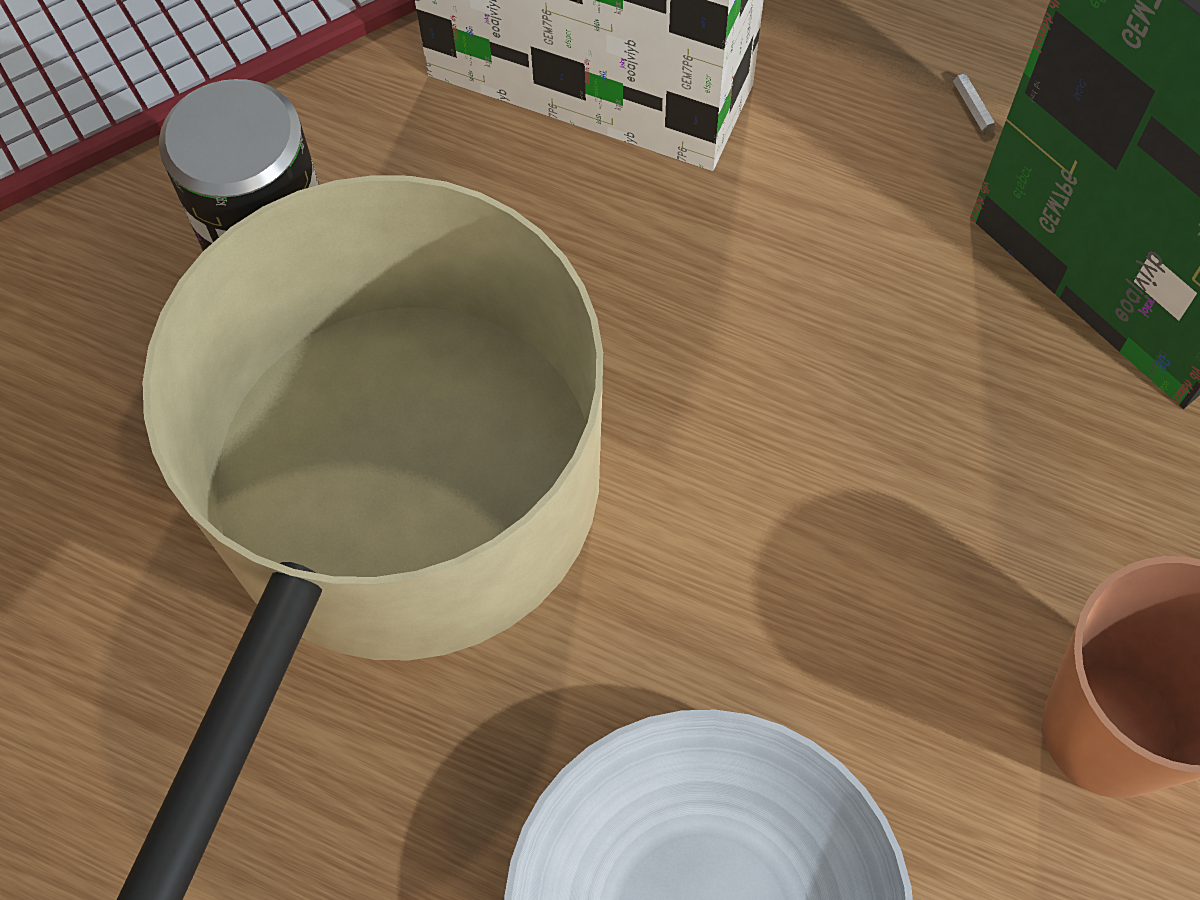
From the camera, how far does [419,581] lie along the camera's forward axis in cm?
64.2

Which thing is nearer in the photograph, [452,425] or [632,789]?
[632,789]

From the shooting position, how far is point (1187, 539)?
763 millimetres

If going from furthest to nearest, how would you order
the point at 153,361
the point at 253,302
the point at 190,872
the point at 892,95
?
the point at 892,95, the point at 253,302, the point at 153,361, the point at 190,872

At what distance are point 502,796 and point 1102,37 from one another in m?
0.428

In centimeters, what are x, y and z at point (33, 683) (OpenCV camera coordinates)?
(-26.8, 11.1, 74.0)

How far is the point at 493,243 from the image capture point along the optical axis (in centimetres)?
74.2

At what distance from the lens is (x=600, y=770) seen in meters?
0.691

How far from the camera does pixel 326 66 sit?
35.03 inches

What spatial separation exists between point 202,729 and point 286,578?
71 millimetres

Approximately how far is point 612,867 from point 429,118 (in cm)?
42.4

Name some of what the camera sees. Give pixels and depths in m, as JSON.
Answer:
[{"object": "cup", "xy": [1131, 683], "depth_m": 0.729}]

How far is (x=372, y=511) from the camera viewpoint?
2.526 ft

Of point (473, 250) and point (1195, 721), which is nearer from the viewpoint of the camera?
point (1195, 721)

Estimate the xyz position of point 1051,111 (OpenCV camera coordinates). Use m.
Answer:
(0.211, -0.158, 0.730)

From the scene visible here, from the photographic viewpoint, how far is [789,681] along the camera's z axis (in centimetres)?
73.6

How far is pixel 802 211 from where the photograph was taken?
0.845 meters

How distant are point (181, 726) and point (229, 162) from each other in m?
0.263
